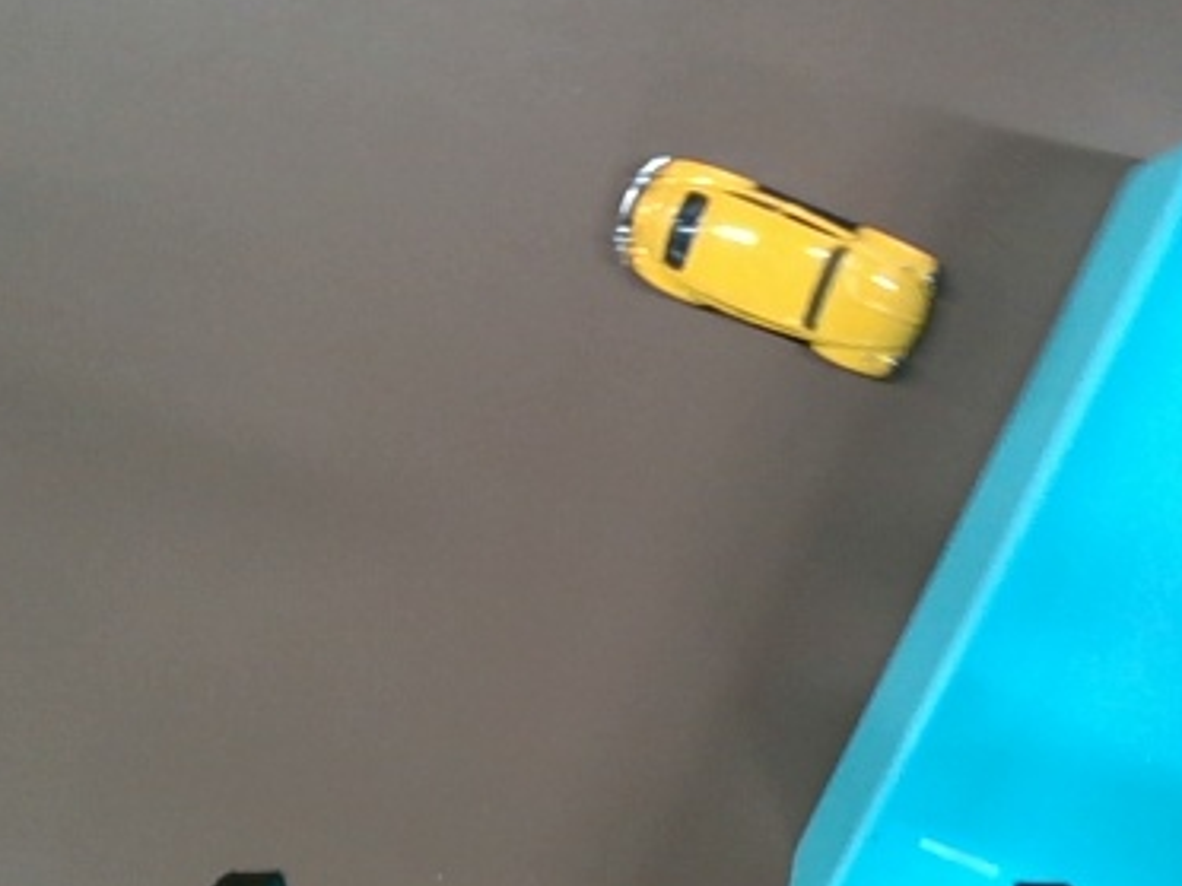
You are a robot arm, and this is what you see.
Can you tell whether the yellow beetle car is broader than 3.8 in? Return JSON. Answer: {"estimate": false}
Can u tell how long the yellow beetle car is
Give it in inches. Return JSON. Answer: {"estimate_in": 4.5}
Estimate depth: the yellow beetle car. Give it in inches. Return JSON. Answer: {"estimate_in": 16.2}
